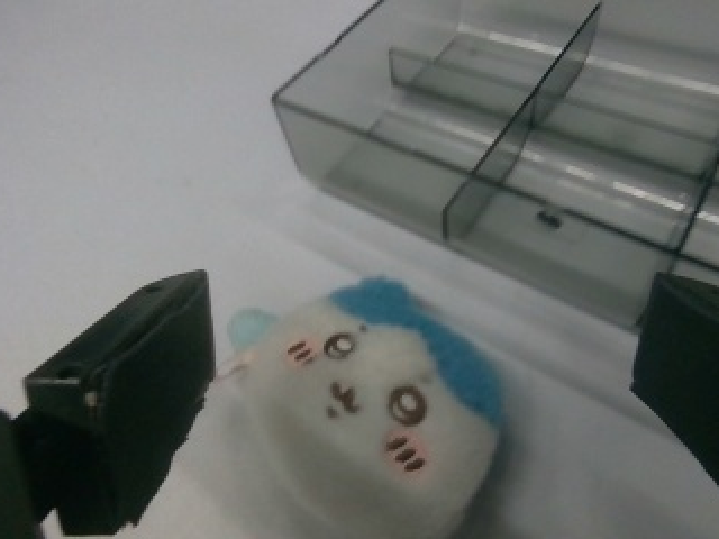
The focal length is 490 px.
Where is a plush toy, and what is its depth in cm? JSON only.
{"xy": [369, 389], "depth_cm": 10.7}
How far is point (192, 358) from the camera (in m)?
0.079
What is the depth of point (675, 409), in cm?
8.0
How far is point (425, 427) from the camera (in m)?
0.104
